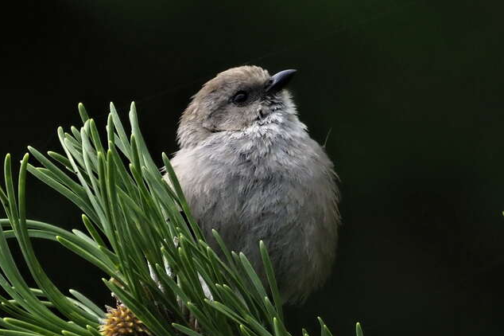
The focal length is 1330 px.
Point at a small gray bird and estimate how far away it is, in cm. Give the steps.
Position in the image: (260, 177)
Opposite edges: (215, 77), (312, 290)
Size in the image = sqrt((312 - 215)^2 + (290 - 77)^2) = 234 px
True size ≈ 5.1 cm
Depth = focal length * true size / size in the image = 1330 * 5.1 / 234 = 29.0 cm
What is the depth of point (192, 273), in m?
0.191
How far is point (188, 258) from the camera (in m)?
0.190
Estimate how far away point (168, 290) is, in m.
0.195
